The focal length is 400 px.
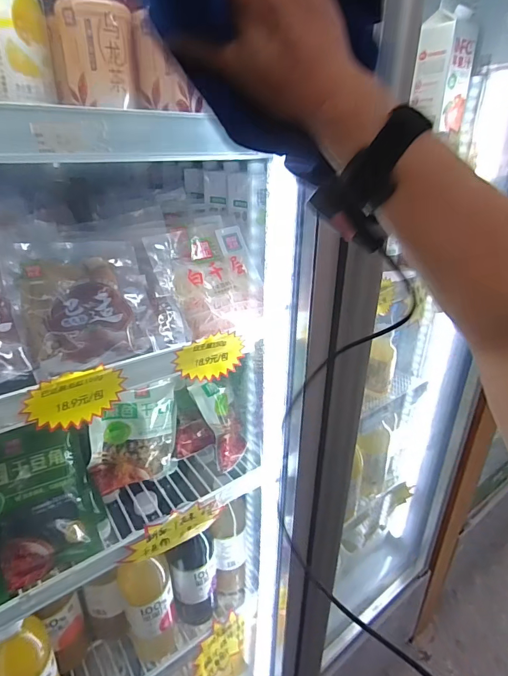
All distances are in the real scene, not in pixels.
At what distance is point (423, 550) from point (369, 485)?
1.152ft

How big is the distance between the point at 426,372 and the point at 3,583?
0.878 m

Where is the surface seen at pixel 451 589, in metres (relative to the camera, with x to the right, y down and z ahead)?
(0.801, 1.020, 1.657)

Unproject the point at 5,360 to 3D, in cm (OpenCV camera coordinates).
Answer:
(-24.2, 2.1, 39.2)

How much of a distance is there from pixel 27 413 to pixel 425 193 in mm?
383

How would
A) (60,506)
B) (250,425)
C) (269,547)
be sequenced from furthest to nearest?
(269,547), (250,425), (60,506)

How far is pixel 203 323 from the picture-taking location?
0.504 metres

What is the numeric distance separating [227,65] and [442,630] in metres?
1.806

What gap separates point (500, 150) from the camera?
736mm

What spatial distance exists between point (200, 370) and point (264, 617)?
1.965 ft

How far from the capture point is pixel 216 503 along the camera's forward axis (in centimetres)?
59.7

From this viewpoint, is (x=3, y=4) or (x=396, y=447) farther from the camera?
(x=396, y=447)

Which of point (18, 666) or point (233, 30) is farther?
point (18, 666)

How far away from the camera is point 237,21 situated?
252 mm

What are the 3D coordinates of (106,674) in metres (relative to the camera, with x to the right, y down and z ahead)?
(-0.253, 0.579, 0.709)

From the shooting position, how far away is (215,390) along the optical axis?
0.651m

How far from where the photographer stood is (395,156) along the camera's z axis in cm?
25.2

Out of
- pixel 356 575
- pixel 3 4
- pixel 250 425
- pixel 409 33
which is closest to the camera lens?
pixel 409 33

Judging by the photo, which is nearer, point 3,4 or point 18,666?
point 3,4

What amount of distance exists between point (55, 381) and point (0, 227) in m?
0.210

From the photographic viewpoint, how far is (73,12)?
1.344 ft

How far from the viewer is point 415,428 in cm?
103.9

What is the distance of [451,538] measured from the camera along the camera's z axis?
1.272 metres
